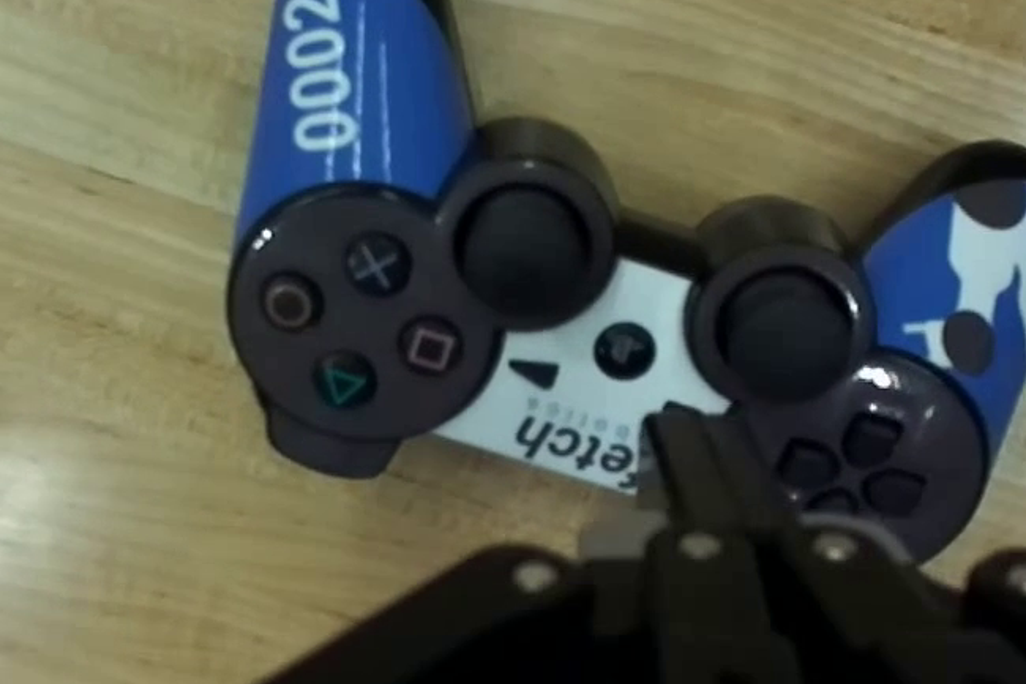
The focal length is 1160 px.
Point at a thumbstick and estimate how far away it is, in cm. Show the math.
Position in the image: (783, 324)
Endpoints: (744, 285), (831, 386)
Size in pixels = sqrt((831 - 744)^2 + (386 - 285)^2) = 133 px
True size ≈ 2.2 cm
Depth = focal length * true size / size in pixels = 1160 * 2.2 / 133 = 19.2 cm
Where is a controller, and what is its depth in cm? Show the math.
Position in the image: (474, 308)
Endpoints: (248, 168), (1009, 422)
Size in pixels = sqrt((1009 - 248)^2 + (422 - 168)^2) = 802 px
True size ≈ 13.9 cm
Depth = focal length * true size / size in pixels = 1160 * 13.9 / 802 = 20.1 cm
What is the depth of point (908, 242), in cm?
20.5
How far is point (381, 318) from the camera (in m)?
0.200
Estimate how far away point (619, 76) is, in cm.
23.1
